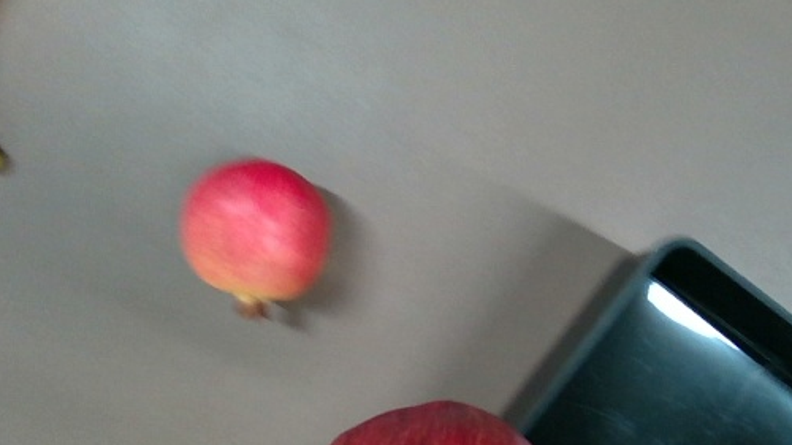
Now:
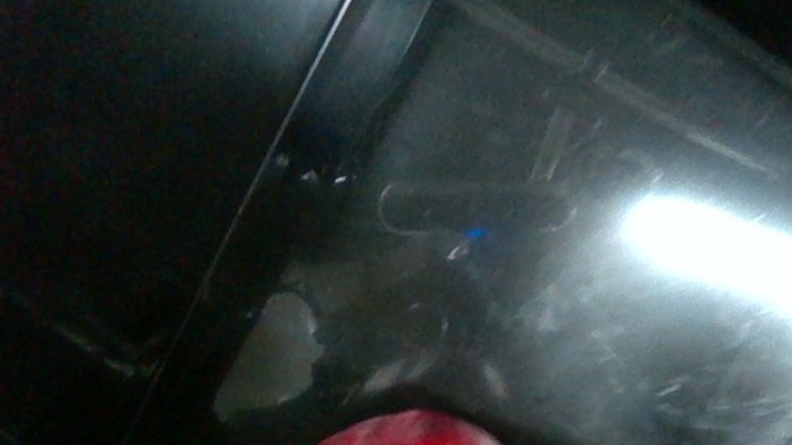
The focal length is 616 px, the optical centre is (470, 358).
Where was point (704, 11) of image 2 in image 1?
[733, 331]
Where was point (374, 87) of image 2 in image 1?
[589, 349]
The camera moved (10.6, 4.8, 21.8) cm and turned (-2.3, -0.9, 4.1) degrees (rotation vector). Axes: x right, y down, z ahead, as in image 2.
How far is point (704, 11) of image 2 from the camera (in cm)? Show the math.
In image 1: (733, 331)
Lens distortion: small
Without the rotation = (733, 331) rotated by (2.3, 0.9, -4.1) degrees = (742, 287)
Shift in y = 287 - 11 = 276 px
Pixels from centre = 287 - 358 = -71 px
Depth = (focal length · move down - pixels from centre · move ahead) / shift = (616 · 4.8 - (-71) · 21.8) / 276 = (2956.8 - (-1547.8)) / 276 = 4504.6 / 276 = 16.3 cm
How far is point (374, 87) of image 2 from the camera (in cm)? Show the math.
In image 1: (589, 349)
Lens distortion: small
Without the rotation = (589, 349) rotated by (2.3, 0.9, -4.1) degrees = (597, 315)
Shift in y = 315 - 87 = 228 px
Pixels from centre = 315 - 358 = -43 px
Depth = (focal length · move down - pixels from centre · move ahead) / shift = (616 · 4.8 - (-43) · 21.8) / 228 = (2956.8 - (-937.4)) / 228 = 3894.2 / 228 = 17.1 cm
